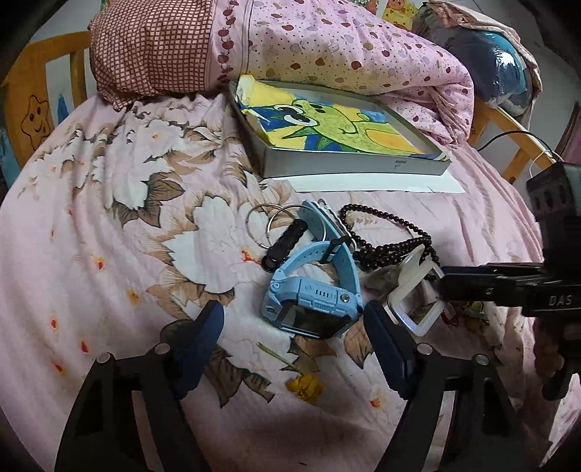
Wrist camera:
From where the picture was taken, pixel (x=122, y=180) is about one hundred fifty-five millimetres away.
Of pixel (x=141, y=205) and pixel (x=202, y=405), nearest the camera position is pixel (x=202, y=405).
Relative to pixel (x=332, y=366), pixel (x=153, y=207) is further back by thirty-seven millimetres.
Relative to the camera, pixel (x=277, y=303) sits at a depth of one hundred nine millimetres.
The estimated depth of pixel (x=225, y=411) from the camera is eighty-six millimetres.
